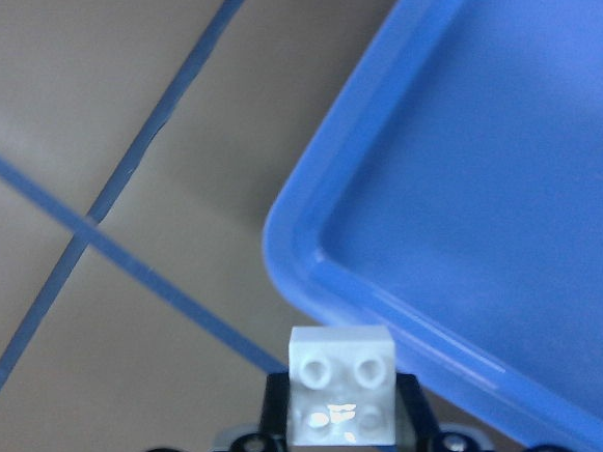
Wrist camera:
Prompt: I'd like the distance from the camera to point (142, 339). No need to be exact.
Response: Maybe 26 cm.

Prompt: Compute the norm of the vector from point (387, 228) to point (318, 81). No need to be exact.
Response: It comes to 8 cm.

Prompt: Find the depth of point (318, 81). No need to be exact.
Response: 24 cm or so.

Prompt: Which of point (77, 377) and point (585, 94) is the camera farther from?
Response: Looks like point (77, 377).

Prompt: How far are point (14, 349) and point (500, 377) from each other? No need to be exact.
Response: Roughly 26 cm.

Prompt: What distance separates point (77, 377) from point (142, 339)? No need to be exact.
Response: It comes to 5 cm.

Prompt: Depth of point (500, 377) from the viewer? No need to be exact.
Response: Around 24 cm.

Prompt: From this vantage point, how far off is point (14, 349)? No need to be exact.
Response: 27 cm or so.

